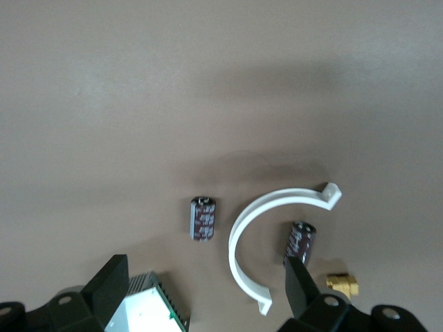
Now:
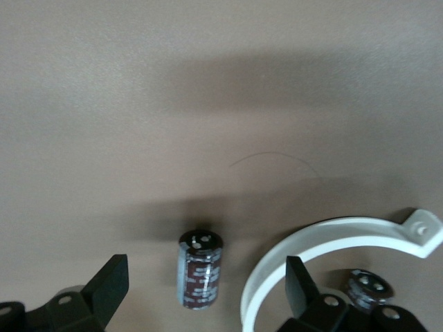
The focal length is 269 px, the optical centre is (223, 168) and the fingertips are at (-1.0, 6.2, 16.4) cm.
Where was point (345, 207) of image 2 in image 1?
[286, 182]
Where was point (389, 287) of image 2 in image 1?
[313, 228]
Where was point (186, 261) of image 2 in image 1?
[195, 210]
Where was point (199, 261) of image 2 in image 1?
[203, 211]
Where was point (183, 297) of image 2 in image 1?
[193, 233]
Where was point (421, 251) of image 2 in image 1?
[328, 206]
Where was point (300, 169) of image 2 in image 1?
[259, 160]
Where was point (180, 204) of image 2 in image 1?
[191, 181]
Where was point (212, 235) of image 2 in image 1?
[209, 199]
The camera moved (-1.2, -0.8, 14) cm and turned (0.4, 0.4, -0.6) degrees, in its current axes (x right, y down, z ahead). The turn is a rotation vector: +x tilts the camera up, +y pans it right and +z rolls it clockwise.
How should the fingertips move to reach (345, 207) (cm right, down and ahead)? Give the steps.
Match in image 1: (286, 182)
Lens distortion: small
Without the rotation = (286, 182) rotated by (-0.4, -0.4, 0.6) degrees = (284, 185)
Shift in x = 284 - 345 = -61 px
Pixels from centre = 284 - 223 = 61 px
Depth = (focal length * move right - pixels from centre * move ahead) / shift = (269 * (-1.2) - 61 * 14) / (-61) = (-322.8 - 854) / (-61) = -1176.8 / (-61) = 19.3 cm
Right of the camera = (x - centre x) * depth / focal length = (345 - 223) * 19.3 / 269 = 8.8 cm
Down from the camera = (y - centre y) * depth / focal length = (207 - 168) * 19.3 / 269 = 2.8 cm
From the fingertips = (right, down, depth) - fingertips = (8.8, 2.8, 19.3) - (-1.0, 6.2, 16.4) = (9.8, -3.4, 2.9) cm
Between the fingers? no
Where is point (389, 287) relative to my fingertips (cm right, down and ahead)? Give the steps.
Match in image 1: (313, 228)
Lens distortion: small
Without the rotation = (313, 228) rotated by (-0.4, -0.4, 0.6) degrees = (310, 231)
Shift in x = 310 - 389 = -79 px
Pixels from centre = 310 - 223 = 87 px
Depth = (focal length * move right - pixels from centre * move ahead) / shift = (269 * (-1.2) - 87 * 14) / (-79) = (-322.8 - 1218) / (-79) = -1540.8 / (-79) = 19.5 cm
Right of the camera ~ 12.2 cm
Down from the camera ~ 8.7 cm
From the fingertips = (right, down, depth) - fingertips = (12.2, 8.7, 19.5) - (-1.0, 6.2, 16.4) = (13.2, 2.5, 3.1) cm
Between the fingers? no
